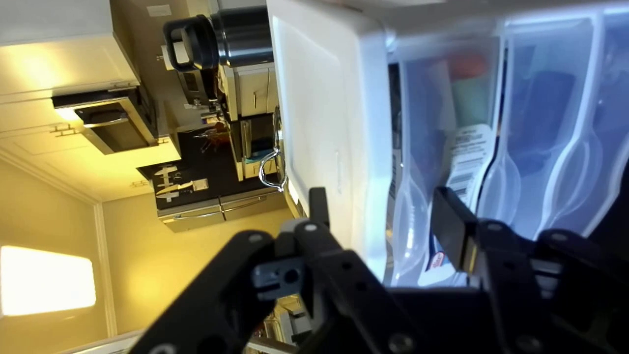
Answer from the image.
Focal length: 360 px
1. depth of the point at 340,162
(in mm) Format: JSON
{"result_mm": 200}
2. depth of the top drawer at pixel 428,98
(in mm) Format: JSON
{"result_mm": 153}
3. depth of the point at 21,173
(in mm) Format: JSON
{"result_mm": 2568}
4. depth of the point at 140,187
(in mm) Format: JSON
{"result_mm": 3329}
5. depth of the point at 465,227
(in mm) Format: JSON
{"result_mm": 131}
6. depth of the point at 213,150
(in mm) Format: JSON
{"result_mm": 3124}
